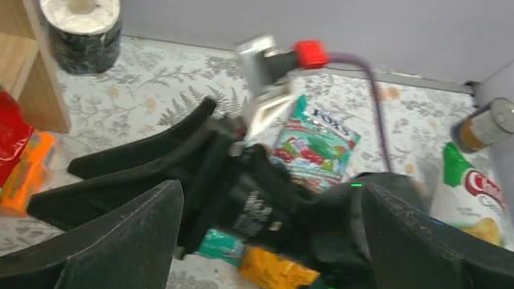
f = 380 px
gripper approach distance the red bag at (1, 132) = 95 mm
the orange packet at (24, 181) left/right of gripper = left
lateral gap from the fingertips to the red bag = left by 193 mm
the orange packet at (24, 181) forward separation from fingertips along the gripper's axis = 176 mm
